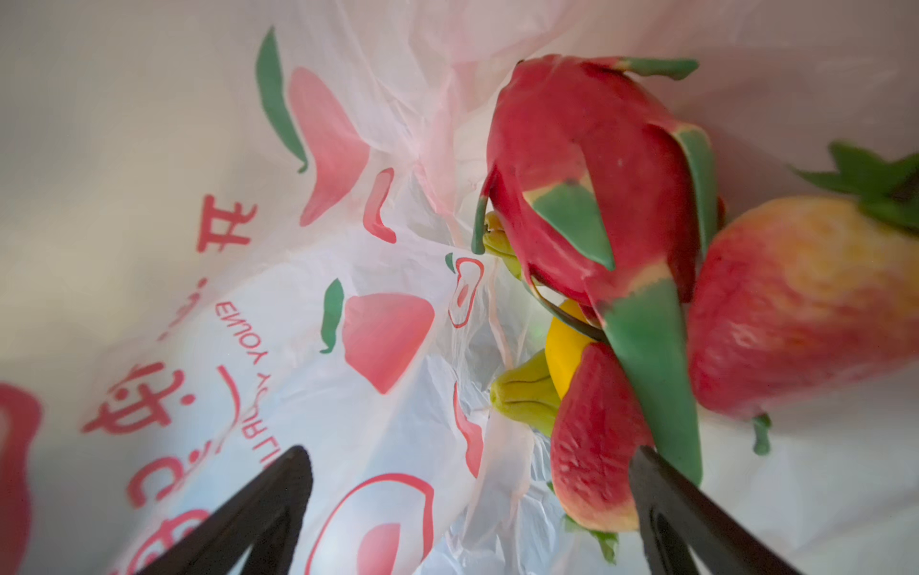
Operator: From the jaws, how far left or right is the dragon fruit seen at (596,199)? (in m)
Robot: 0.050 m right or so.
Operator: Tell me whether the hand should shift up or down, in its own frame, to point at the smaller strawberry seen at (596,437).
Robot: Shift down.
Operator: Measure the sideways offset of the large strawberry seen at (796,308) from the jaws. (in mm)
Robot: That's 91 mm right.
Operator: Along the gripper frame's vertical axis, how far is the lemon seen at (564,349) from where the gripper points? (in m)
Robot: Go 0.035 m down.
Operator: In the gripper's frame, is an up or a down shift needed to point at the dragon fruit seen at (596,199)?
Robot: The gripper should go up.
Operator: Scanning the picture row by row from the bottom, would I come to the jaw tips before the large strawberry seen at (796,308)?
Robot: Yes.
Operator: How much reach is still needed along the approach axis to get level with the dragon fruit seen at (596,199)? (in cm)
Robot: Close to 5.8 cm.
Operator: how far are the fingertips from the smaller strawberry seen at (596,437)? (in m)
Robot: Approximately 0.069 m.
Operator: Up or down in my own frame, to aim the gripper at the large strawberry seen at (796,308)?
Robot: Move up.
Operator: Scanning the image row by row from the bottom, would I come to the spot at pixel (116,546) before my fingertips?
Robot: Yes.
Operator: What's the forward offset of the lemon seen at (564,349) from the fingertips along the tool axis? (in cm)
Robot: It's 9.4 cm.
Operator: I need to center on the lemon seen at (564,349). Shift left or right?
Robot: Right, as far as I can tell.
